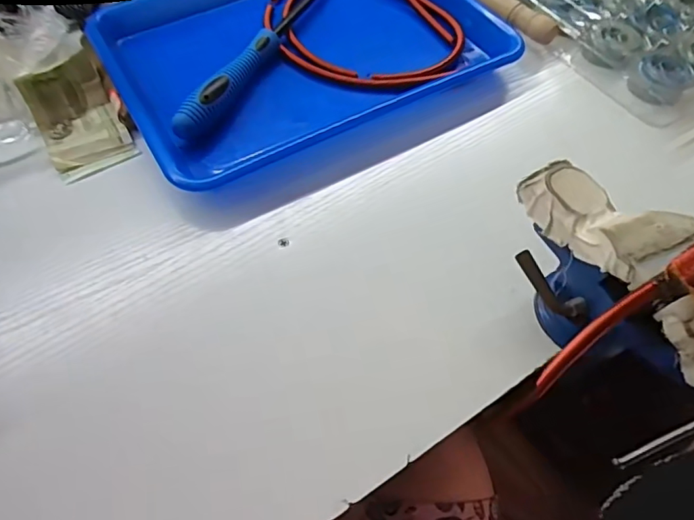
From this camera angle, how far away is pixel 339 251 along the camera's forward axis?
385 millimetres

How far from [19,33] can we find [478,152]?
43.4 centimetres

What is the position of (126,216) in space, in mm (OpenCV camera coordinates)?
(-252, -50, 560)

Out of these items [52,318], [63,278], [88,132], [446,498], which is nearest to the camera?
[52,318]

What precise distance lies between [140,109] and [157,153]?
57 millimetres

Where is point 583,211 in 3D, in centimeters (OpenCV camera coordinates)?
(13.6, -2.8, 29.4)

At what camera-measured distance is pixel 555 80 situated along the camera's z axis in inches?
18.45

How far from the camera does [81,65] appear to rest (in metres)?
0.427

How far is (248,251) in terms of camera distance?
35.5 cm

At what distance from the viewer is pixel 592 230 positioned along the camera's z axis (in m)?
0.286

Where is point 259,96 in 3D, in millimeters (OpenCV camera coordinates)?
(-77, -145, 437)

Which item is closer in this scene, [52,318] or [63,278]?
[52,318]

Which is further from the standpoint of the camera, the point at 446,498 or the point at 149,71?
the point at 149,71

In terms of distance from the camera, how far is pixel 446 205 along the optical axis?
406 mm

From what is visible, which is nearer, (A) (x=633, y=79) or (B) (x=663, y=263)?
(B) (x=663, y=263)

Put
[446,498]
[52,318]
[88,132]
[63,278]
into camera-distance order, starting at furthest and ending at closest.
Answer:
[63,278] → [88,132] → [446,498] → [52,318]

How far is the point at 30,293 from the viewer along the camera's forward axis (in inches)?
17.07

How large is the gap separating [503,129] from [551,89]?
0.246 ft

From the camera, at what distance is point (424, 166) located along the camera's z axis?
407 millimetres

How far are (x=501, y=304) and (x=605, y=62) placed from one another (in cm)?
24.6

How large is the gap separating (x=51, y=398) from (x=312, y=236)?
0.215m

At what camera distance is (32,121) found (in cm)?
41.8

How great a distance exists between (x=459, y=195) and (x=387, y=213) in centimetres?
6.2
